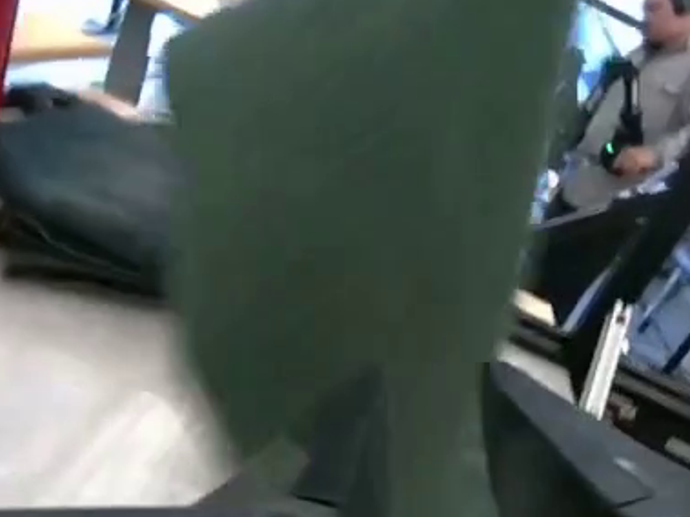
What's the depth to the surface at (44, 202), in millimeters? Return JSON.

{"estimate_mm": 442}

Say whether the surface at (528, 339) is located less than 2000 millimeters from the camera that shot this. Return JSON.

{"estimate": true}

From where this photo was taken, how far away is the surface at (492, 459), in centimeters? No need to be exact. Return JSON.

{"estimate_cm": 9}

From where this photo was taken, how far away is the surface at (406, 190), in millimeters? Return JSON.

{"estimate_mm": 117}

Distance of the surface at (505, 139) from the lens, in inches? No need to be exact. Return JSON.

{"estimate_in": 4}

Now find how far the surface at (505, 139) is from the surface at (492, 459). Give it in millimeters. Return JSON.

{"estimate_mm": 59}

